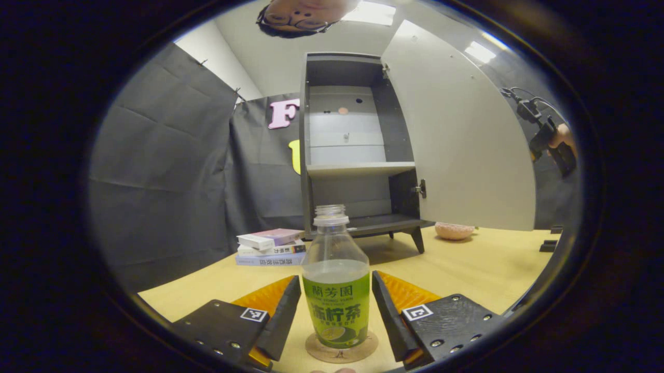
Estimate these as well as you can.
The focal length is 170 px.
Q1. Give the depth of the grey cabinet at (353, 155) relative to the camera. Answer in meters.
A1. ~0.793 m

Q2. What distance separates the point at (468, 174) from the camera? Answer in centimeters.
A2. ~28.2 cm

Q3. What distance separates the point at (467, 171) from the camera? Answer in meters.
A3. ~0.286 m

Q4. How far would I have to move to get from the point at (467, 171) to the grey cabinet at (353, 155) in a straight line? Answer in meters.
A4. ~0.566 m

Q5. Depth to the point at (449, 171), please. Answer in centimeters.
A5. ~35.0 cm

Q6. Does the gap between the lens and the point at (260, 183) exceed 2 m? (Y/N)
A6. N

